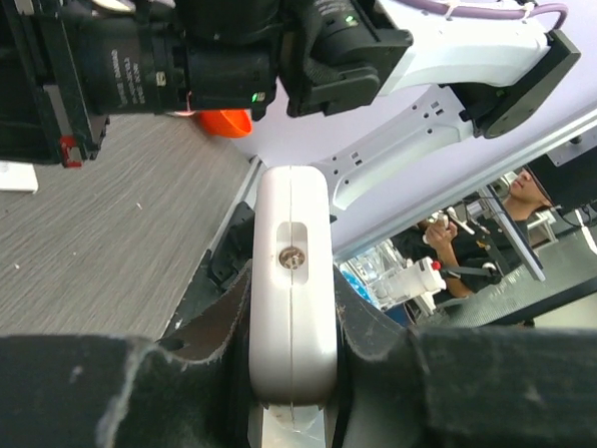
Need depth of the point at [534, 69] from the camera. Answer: Somewhere near 354 mm.
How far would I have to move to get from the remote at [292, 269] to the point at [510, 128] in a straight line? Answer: 439 mm
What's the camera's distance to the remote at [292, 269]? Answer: That's 79 mm.
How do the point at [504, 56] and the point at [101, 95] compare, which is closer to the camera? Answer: Looks like the point at [101, 95].
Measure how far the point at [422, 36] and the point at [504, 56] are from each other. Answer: Approximately 105 mm.
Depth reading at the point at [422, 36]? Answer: About 270 mm from the camera.
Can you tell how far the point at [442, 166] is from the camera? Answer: Somewhere near 799 mm.
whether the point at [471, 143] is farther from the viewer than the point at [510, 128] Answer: yes
